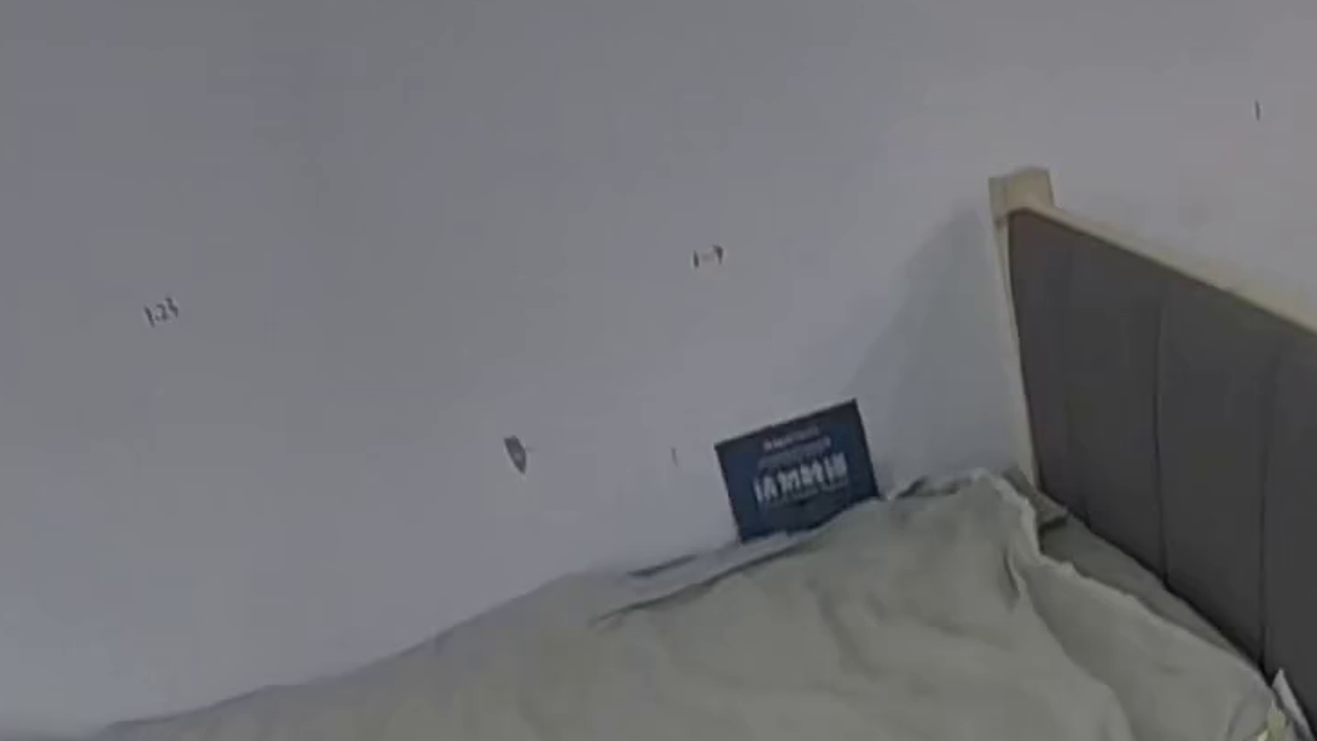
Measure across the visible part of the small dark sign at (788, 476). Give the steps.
Real size ≈ 17.7 cm
Endpoints: (728, 493), (869, 454)
Size in the image = √((869 - 728)² + (493 - 454)²) = 146 px
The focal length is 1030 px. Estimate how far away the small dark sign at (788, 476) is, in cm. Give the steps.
Distance from the camera = focal length · real size / size in the image = 1030 · 17.7 / 146 = 124.9 cm
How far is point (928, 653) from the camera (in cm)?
88.0
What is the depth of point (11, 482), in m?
1.067
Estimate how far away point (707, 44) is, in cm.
105.7
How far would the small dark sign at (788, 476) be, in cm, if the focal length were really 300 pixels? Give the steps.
Distance from the camera = focal length · real size / size in the image = 300 · 17.7 / 146 = 36.4 cm
